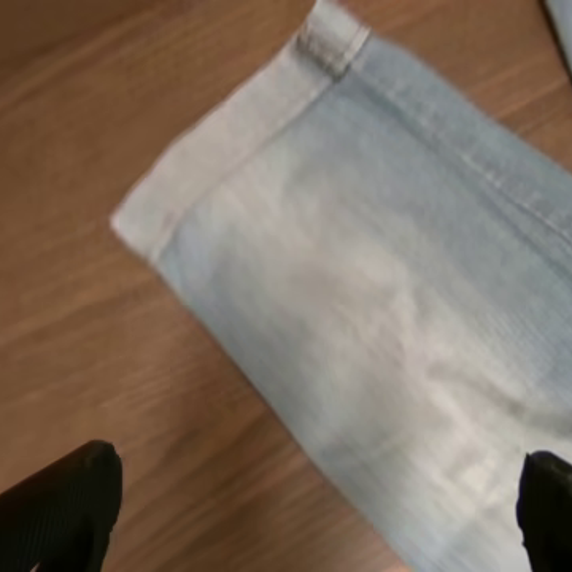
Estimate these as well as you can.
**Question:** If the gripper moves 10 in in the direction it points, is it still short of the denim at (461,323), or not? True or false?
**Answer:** False.

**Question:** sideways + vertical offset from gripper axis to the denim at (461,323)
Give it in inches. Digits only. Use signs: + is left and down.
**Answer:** [-3.3, 3.3]

